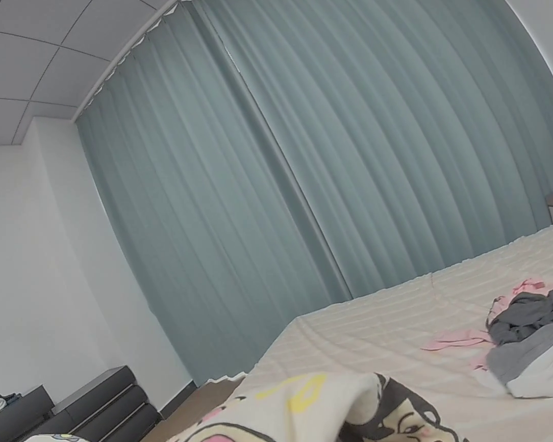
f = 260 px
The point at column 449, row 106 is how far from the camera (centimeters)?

Maybe 123.9 cm.

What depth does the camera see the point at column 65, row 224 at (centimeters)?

About 182.9 cm.

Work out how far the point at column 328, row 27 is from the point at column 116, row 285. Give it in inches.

I'd say 95.0 in.

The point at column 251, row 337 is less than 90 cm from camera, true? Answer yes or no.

No

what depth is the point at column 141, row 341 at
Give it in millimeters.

Close to 1902 mm.

